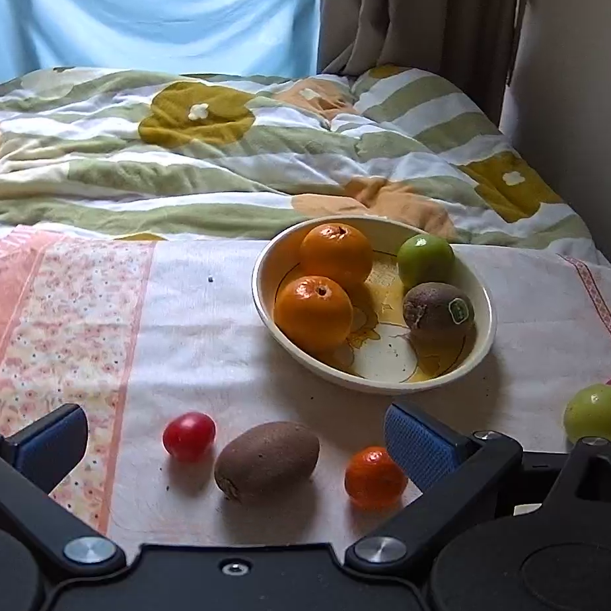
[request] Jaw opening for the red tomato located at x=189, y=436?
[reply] approx. 2.8 cm
